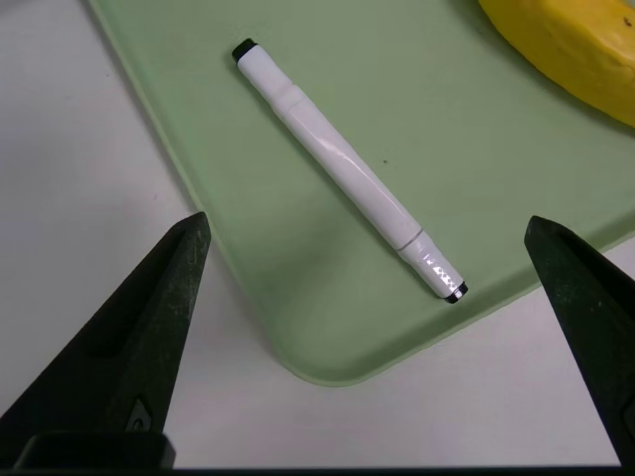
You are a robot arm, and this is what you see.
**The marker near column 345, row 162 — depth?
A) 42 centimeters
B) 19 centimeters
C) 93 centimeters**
B) 19 centimeters

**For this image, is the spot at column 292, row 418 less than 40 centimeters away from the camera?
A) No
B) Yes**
B) Yes

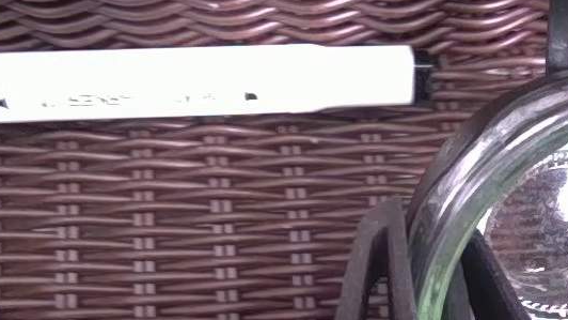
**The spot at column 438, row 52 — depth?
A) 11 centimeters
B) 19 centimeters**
B) 19 centimeters

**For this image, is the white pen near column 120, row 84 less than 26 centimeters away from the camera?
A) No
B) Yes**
B) Yes

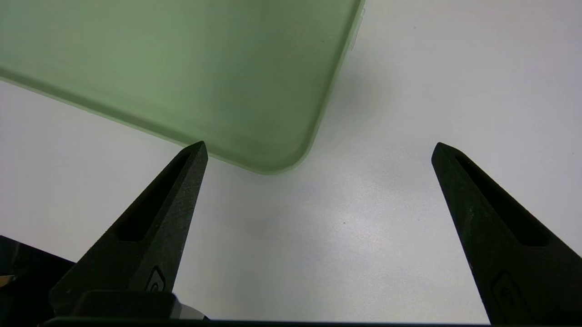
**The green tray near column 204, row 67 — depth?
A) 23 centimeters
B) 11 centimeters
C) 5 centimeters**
A) 23 centimeters

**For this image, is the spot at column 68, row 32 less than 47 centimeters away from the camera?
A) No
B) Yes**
B) Yes

